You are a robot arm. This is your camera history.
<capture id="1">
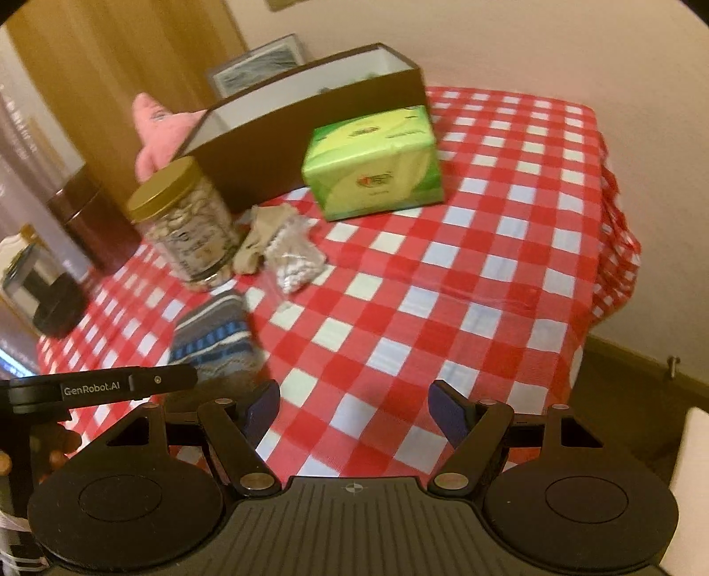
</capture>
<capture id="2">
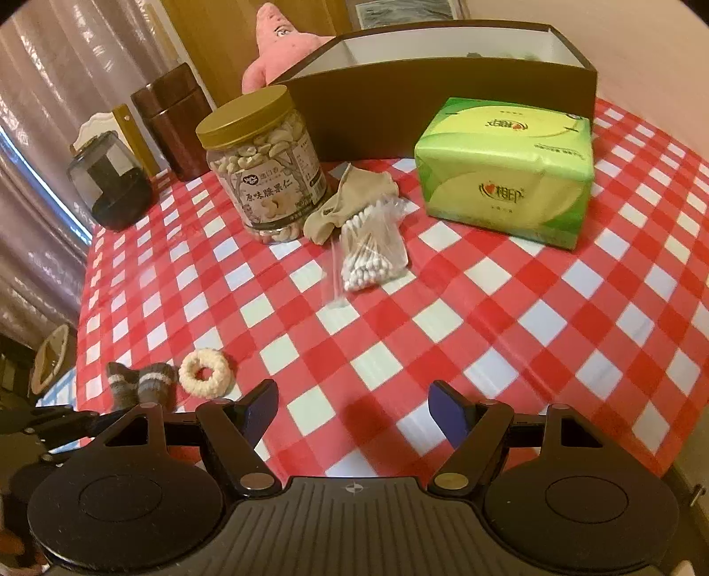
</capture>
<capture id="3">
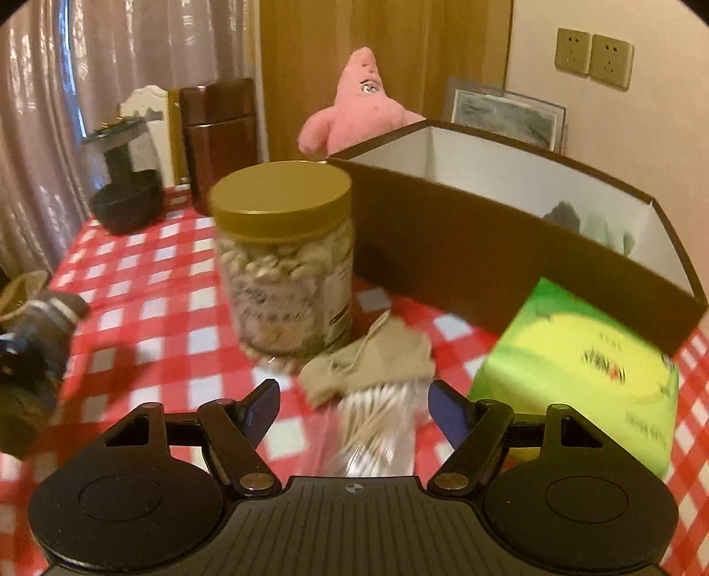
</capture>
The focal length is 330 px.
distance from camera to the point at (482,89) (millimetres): 455
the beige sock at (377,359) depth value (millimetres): 229
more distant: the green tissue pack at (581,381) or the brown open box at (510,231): brown open box
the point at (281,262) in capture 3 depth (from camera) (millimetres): 188
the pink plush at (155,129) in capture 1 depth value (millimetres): 500
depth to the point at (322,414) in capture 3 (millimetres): 227
